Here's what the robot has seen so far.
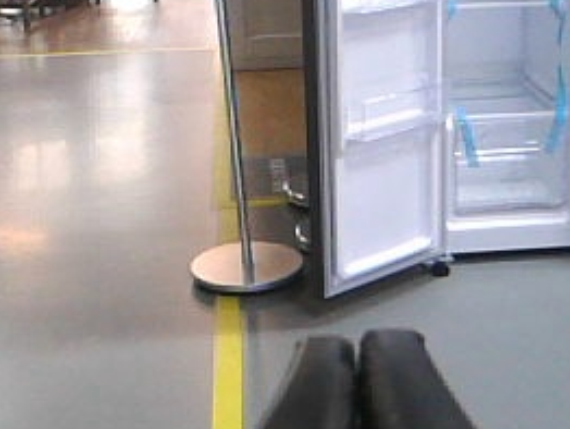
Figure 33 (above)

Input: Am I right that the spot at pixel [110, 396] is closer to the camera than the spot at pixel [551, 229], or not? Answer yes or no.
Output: Yes.
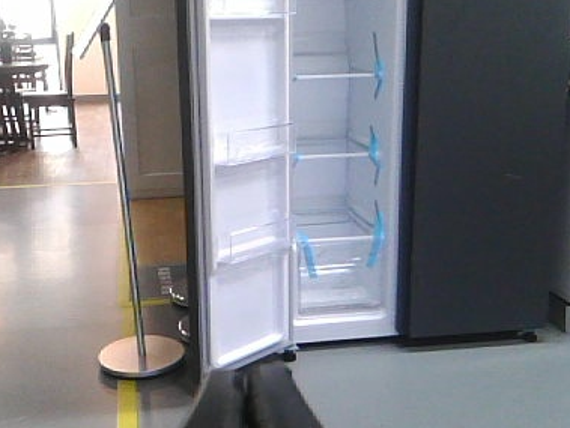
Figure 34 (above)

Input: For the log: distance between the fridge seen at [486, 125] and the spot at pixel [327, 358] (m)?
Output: About 0.85 m.
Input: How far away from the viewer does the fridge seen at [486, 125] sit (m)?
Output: About 2.24 m.
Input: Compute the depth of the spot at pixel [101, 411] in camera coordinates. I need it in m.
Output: About 1.99 m.
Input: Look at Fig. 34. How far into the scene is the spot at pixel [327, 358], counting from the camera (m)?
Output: About 2.32 m.
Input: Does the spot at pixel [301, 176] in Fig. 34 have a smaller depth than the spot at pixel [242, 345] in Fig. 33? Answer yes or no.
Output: No.
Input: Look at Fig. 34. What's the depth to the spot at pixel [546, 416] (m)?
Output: About 1.97 m.
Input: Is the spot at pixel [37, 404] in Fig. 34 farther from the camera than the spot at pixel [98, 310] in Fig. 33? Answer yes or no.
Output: No.
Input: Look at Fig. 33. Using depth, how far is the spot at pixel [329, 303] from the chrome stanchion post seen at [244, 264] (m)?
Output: About 0.25 m.
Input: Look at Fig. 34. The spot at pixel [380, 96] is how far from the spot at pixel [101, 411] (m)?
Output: About 1.26 m.
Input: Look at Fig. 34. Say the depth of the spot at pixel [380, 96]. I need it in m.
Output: About 2.37 m.
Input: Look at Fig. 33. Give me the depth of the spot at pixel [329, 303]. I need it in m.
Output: About 2.39 m.
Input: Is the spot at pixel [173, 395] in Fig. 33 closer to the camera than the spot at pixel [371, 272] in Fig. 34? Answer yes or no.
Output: Yes.
